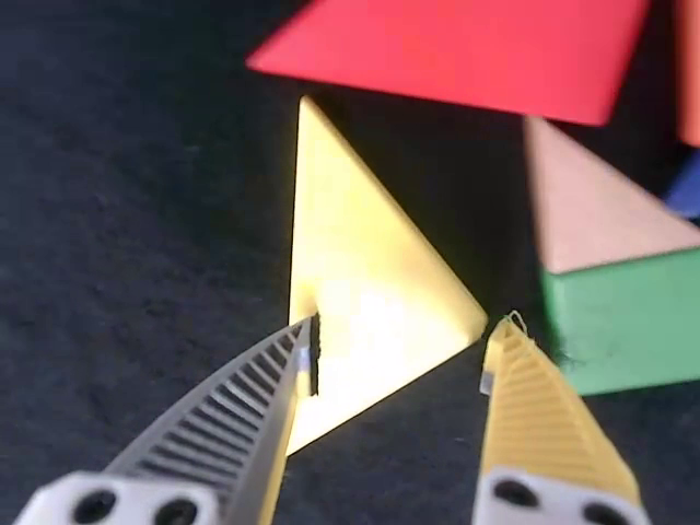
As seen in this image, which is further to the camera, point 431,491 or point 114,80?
point 431,491

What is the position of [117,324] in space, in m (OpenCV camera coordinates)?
(-0.063, 0.019, 0.142)

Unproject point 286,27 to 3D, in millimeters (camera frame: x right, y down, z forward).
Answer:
(-11, -50, 109)

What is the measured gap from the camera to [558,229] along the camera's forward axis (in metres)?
0.11

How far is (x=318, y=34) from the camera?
0.10 metres

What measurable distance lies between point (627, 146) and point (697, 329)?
4.6 cm

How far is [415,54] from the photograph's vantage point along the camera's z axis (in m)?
0.10

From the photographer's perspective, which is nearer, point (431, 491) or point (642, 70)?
point (642, 70)

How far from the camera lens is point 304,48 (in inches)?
4.06

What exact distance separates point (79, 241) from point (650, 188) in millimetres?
139

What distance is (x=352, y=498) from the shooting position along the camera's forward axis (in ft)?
0.53

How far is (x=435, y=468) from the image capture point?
158 mm

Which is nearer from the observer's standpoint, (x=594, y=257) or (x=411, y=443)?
(x=594, y=257)

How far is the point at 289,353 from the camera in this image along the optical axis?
11.4 centimetres

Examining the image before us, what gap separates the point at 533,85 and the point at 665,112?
0.03 meters

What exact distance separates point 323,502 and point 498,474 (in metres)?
0.10

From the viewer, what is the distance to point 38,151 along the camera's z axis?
0.12 meters
